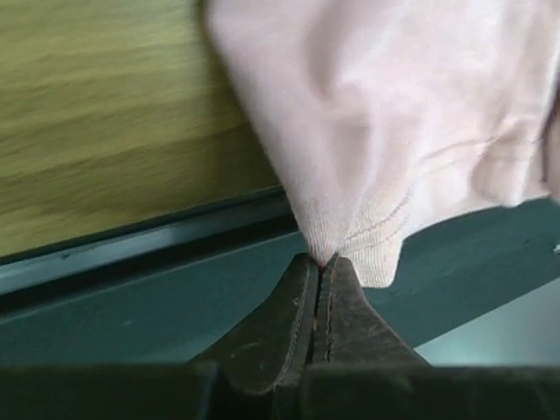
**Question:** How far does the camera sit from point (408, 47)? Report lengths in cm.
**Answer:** Seen from the camera, point (408, 47) lies at a depth of 15.3 cm.

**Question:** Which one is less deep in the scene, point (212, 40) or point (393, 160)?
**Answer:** Between point (212, 40) and point (393, 160), the one that comes first in depth is point (212, 40).

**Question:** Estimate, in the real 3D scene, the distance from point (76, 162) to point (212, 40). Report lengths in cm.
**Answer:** Going straight from point (76, 162) to point (212, 40) covers 4.3 cm.

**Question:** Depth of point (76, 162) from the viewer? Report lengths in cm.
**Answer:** The z-distance from the camera to point (76, 162) is 13.5 cm.

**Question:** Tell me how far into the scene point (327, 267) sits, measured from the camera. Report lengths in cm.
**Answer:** The image puts point (327, 267) at a depth of 13.1 cm.

